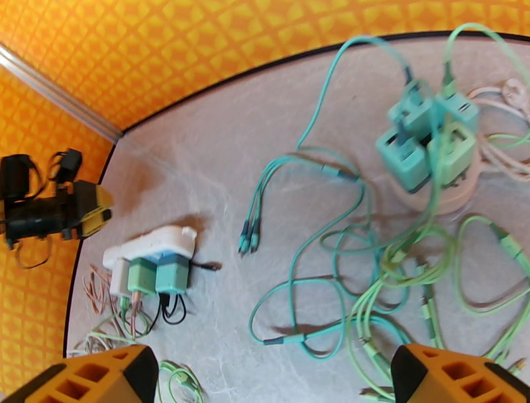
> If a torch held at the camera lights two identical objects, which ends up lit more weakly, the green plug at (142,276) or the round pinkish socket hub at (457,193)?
The green plug
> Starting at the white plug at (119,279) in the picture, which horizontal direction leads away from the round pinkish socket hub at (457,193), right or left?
Left
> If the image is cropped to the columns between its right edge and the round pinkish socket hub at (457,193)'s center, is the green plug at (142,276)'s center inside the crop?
No
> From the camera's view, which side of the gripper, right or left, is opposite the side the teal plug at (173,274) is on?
Right
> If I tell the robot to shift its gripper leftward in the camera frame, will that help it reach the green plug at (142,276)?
Yes
